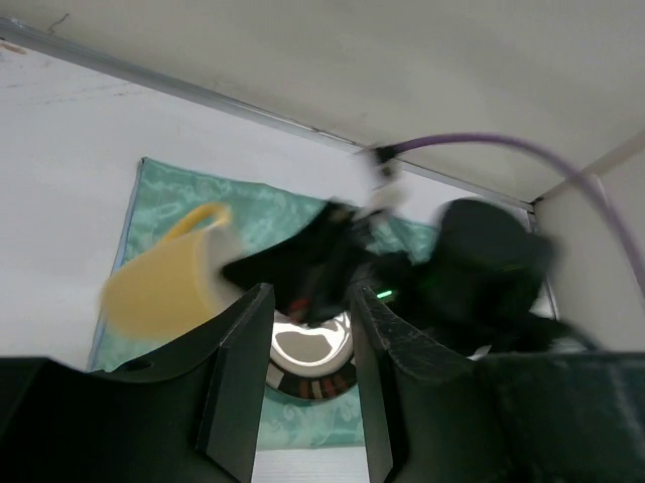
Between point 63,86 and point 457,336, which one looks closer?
point 457,336

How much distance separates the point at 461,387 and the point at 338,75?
2.242 ft

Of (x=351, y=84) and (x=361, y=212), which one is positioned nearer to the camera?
(x=361, y=212)

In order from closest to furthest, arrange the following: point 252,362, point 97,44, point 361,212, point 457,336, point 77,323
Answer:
point 252,362 → point 457,336 → point 361,212 → point 77,323 → point 97,44

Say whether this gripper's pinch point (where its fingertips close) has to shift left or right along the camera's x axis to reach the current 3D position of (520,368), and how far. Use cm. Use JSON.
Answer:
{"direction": "right", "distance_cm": 2.2}

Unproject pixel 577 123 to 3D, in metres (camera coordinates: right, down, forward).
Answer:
(0.490, -0.240, 0.756)

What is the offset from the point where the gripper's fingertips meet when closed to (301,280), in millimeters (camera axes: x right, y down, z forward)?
(-12, 9, 156)

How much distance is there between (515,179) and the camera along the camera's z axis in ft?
3.002

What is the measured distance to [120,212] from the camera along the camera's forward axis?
20.81 inches

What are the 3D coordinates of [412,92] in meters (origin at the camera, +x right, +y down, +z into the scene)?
(0.152, -0.271, 0.685)

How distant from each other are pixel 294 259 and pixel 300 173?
0.400m

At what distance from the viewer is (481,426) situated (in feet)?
0.115

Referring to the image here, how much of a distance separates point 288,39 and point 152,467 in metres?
0.639

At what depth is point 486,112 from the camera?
0.728 m

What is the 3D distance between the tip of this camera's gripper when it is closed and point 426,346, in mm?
71

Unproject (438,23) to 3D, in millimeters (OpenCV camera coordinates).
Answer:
(166, -327, 571)

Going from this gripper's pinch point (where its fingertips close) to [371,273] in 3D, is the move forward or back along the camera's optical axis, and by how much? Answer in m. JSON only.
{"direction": "forward", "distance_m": 0.140}

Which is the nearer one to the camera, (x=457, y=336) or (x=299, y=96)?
(x=457, y=336)

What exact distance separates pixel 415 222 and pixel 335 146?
0.214 metres

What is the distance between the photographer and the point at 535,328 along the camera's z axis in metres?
0.262

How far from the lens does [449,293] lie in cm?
25.8

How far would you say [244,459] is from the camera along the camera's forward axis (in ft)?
0.332

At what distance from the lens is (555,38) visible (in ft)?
1.952

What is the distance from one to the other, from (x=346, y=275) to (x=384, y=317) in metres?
0.187

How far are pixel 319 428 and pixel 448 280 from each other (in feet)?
1.184

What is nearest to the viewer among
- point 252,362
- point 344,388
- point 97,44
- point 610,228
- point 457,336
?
point 252,362

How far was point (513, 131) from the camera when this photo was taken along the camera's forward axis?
2.536ft
